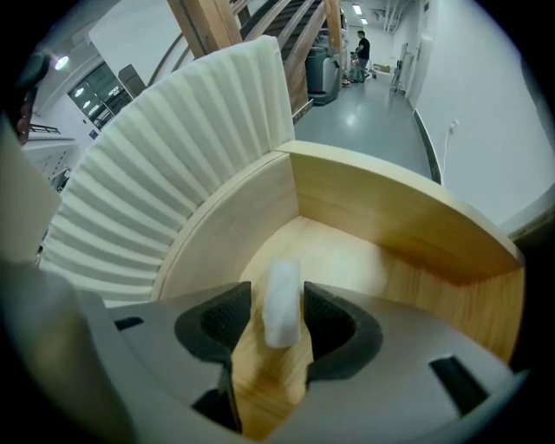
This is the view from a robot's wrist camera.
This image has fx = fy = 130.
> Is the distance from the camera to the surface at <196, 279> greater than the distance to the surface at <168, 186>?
Yes
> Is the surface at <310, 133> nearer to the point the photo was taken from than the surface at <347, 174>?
No
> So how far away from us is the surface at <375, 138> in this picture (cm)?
The distance between the lens and the surface at <375, 138> is 89.4 centimetres.
